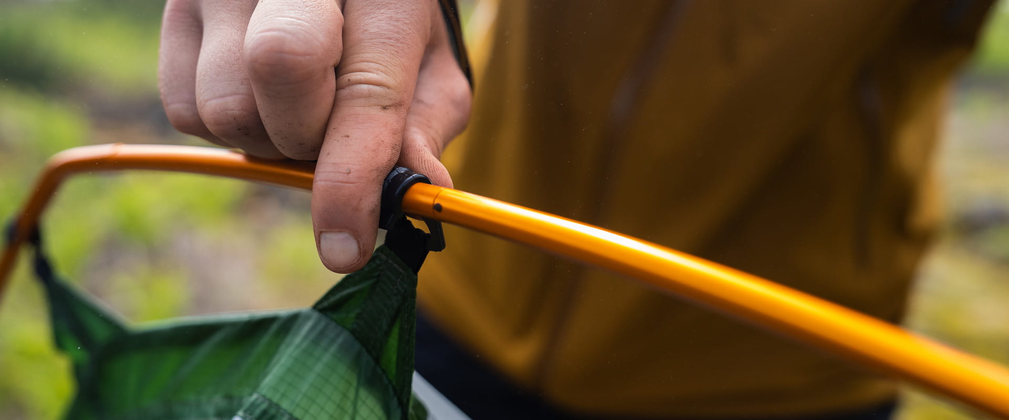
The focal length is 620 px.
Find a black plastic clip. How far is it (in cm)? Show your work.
Location: (402, 224)
Endpoints: (392, 168), (419, 269)
Span in the image = √((419 − 392)² + (269 − 168)²) = 105 px
Actual span ≈ 2.9 cm
Depth = focal length × actual span / span in the image = 620 × 2.9 / 105 = 17.1 cm
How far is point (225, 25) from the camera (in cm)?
17.4
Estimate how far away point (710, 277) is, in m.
0.13
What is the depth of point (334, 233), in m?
0.16
